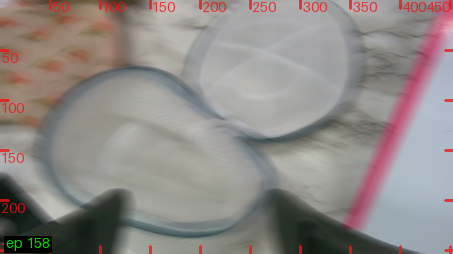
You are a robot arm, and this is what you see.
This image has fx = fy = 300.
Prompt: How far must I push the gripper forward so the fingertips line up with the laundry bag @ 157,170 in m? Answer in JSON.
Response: {"estimate_m": 0.085}

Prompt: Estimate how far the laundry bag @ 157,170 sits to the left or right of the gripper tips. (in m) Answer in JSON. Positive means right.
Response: {"right_m": -0.040}

